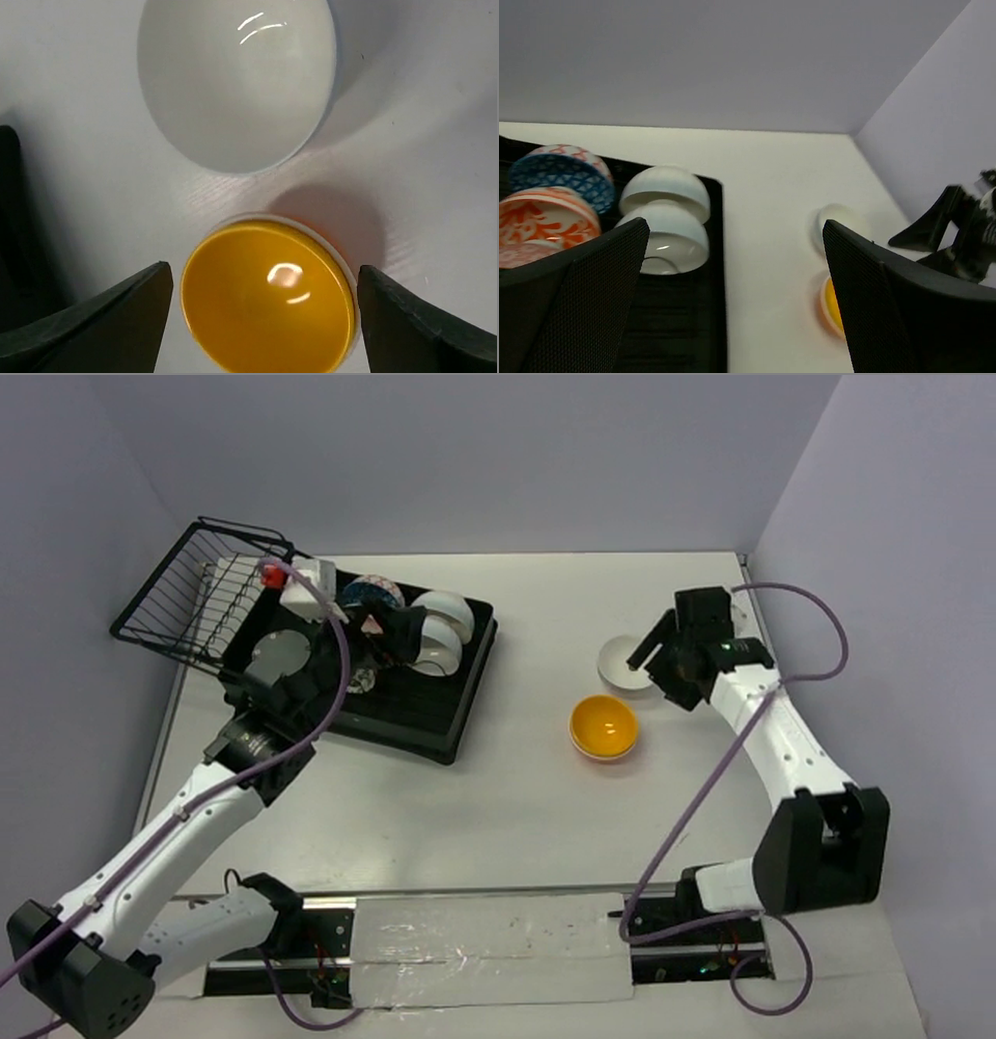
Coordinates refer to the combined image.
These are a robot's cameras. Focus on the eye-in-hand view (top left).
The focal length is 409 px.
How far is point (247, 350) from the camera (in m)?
0.279
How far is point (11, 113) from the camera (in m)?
0.365
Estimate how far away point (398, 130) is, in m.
0.251
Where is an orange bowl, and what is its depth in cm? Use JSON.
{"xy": [269, 320], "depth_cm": 29.0}
